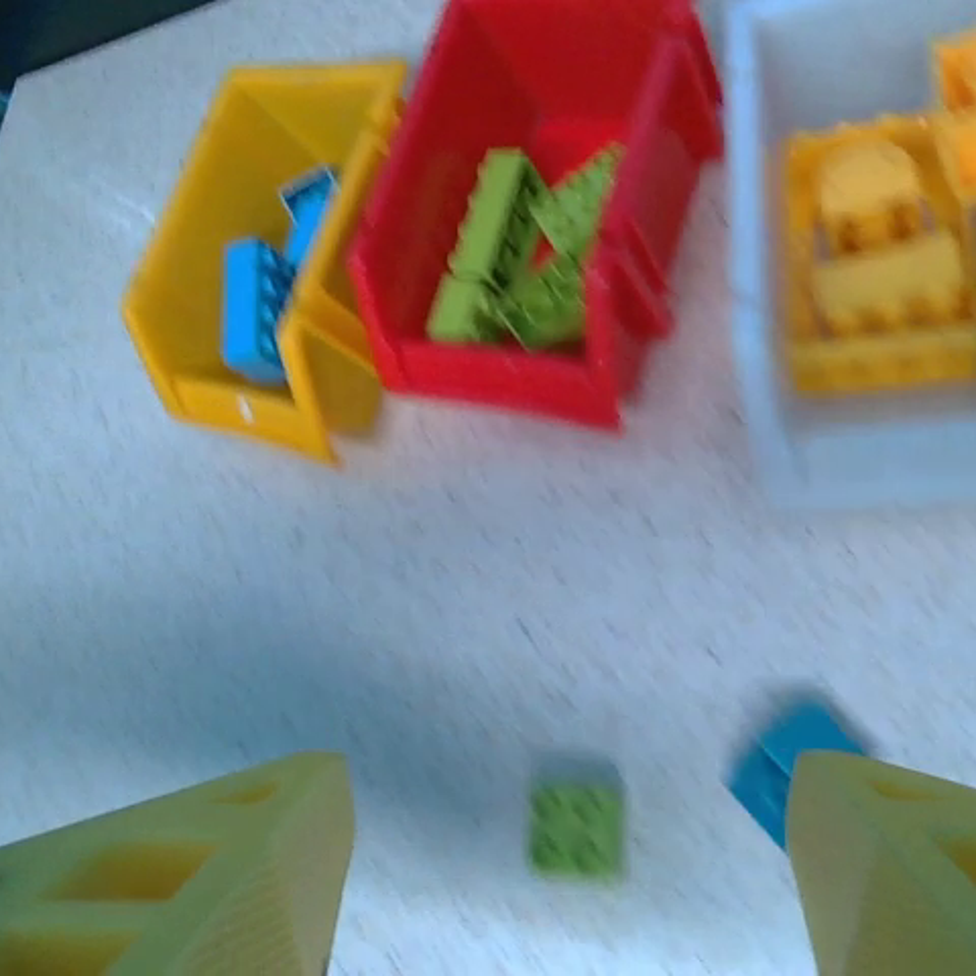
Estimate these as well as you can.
### With the red plastic bin at <560, 80> as the goal, is the required motion of the yellow-orange bin at <279, 123> to the left or to the right in the image?
Right.

### Toward the green studded plastic brick at <578, 822>: must the yellow-orange bin at <279, 123> shift left or right in the frame?
Right.

### is the green studded plastic brick at <578, 822> less than 0.07 m across
Yes.

### What horizontal direction, left or right, takes the yellow-orange bin at <279, 123> to the small green lego at <568, 212> in this picture?
Right.

